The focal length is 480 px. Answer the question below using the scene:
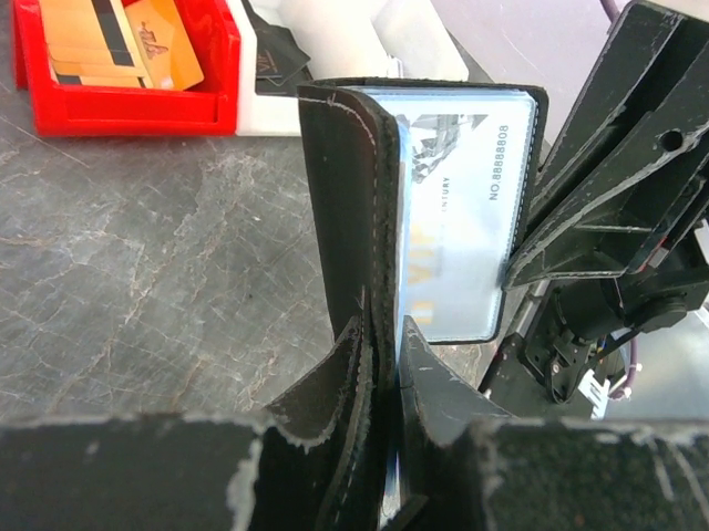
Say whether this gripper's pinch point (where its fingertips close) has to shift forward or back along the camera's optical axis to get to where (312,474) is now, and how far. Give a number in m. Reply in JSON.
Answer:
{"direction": "back", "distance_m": 0.106}

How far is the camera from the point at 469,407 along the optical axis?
0.254ft

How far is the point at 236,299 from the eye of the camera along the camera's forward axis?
32.6cm

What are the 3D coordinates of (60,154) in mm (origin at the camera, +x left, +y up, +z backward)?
(183, 69, -310)

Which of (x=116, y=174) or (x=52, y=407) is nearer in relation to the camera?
(x=52, y=407)

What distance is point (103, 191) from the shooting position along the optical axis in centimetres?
31.3

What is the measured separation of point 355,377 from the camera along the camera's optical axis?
9.4cm

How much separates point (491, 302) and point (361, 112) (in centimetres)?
10.6

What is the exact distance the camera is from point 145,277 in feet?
0.992

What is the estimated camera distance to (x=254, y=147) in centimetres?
39.1

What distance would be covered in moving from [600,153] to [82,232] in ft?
0.932

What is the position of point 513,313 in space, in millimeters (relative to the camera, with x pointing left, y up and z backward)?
(-158, -48, -466)

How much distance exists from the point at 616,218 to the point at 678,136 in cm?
4.0

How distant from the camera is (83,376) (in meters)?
0.263

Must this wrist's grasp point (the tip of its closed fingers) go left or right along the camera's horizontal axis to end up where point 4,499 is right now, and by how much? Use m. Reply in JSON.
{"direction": "left", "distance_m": 0.032}

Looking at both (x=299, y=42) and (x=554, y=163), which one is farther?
(x=299, y=42)

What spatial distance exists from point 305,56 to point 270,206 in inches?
6.08

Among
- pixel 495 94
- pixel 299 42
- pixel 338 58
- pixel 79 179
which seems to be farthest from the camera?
pixel 299 42

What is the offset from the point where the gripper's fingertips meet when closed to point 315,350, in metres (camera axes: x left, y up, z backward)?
(0.036, -0.040, -0.190)

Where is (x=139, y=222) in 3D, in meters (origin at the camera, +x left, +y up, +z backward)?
(0.137, 0.027, -0.316)

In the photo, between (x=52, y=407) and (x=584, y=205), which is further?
(x=52, y=407)

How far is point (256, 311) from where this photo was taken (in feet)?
1.079

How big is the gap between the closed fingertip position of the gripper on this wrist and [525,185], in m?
0.067

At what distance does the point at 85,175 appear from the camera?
0.312 meters

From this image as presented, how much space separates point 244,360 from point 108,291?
0.089 metres

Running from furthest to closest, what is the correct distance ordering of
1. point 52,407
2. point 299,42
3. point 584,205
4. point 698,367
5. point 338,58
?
point 698,367, point 299,42, point 338,58, point 52,407, point 584,205
